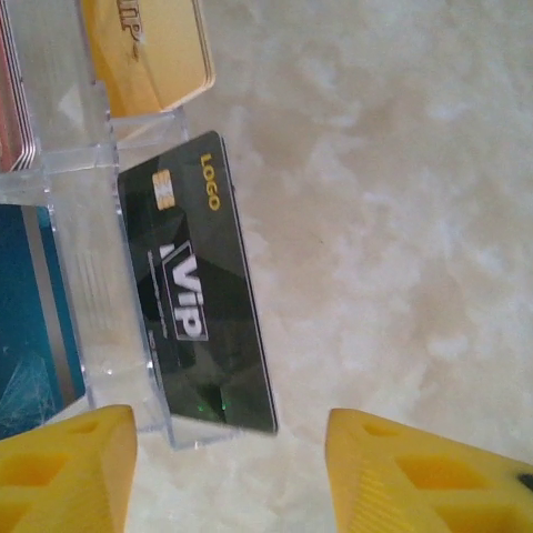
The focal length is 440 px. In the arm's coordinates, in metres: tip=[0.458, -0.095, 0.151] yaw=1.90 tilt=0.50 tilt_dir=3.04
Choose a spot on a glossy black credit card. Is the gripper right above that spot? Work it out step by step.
Glossy black credit card: pixel (176, 197)
Where the gripper would land: (200, 381)
Offset right in the picture ≈ -0.007 m
Offset up in the picture ≈ 0.055 m
Picture right, in the arm's axes = (cos(yaw), sin(yaw)) = (cos(1.90), sin(1.90)) = (-0.323, 0.946)
Picture up, in the arm's axes = (-sin(yaw), cos(yaw)) = (-0.946, -0.323)
Move = offset right × picture right + offset up × picture up = -0.007 × (-0.323, 0.946) + 0.055 × (-0.946, -0.323) = (-0.050, -0.024) m
New position = tip + move = (0.458, -0.095) + (-0.050, -0.024) = (0.408, -0.119) m
Length of the move = √((-0.050)² + (-0.024)²) = 0.055 m
Lined up (within 0.02 m)? 0.055 ≥ 0.02, so no
